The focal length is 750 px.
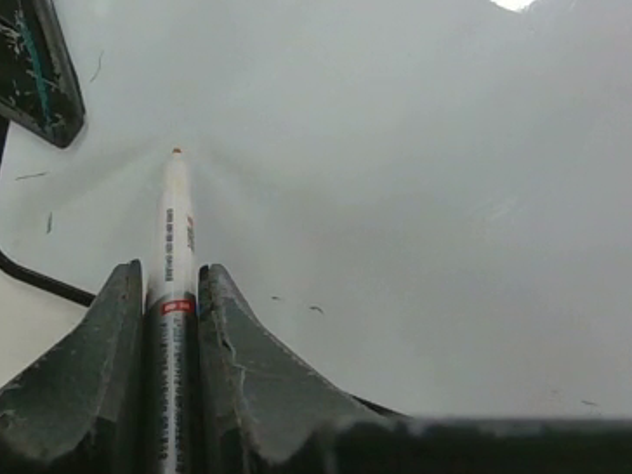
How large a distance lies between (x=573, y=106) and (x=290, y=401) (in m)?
0.166

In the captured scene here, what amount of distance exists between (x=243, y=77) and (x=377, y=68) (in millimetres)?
39

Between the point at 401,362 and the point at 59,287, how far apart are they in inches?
4.74

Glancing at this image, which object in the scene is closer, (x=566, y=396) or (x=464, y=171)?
(x=464, y=171)

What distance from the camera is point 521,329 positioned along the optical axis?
9.99 inches

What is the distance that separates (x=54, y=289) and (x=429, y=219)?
0.130 meters

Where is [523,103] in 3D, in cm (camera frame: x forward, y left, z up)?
(22.1, -5.6, 3.8)

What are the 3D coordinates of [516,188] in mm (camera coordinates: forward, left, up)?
(233, -57, 15)

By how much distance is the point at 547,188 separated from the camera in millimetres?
232

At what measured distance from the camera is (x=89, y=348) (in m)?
0.096

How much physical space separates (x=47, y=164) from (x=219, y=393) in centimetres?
17.4

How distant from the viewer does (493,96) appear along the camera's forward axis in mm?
221

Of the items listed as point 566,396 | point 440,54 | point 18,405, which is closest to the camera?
point 18,405

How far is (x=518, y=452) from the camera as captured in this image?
0.118 feet

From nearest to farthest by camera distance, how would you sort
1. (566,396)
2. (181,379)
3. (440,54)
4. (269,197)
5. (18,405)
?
1. (18,405)
2. (181,379)
3. (440,54)
4. (269,197)
5. (566,396)

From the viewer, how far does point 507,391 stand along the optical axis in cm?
26.4

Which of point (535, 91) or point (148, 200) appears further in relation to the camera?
point (148, 200)

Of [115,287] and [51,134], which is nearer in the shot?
[115,287]

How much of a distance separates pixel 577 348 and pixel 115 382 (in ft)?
0.654

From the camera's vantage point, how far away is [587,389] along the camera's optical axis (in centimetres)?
26.2

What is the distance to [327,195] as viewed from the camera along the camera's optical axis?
23.8 centimetres

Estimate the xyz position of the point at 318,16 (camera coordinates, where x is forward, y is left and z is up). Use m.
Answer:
(0.213, 0.000, 0.063)

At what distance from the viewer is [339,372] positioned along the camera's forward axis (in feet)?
0.874
